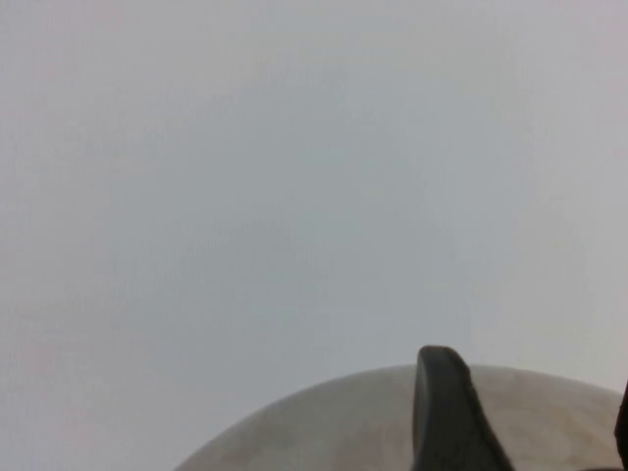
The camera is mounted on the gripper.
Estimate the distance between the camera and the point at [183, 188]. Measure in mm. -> 301 millimetres
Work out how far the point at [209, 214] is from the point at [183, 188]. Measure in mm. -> 19 millimetres
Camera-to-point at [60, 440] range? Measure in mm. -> 328 millimetres
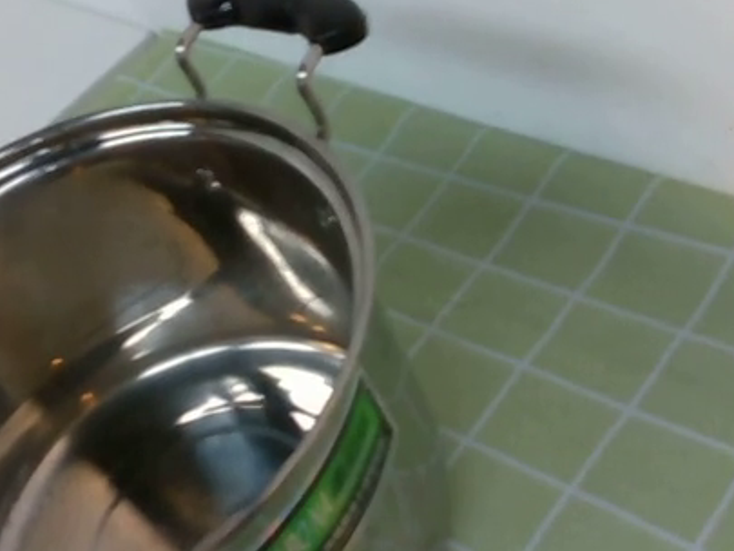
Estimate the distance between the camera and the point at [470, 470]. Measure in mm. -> 422 millimetres
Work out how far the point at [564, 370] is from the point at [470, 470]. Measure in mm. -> 58 millimetres
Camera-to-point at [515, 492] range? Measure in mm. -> 410 millimetres
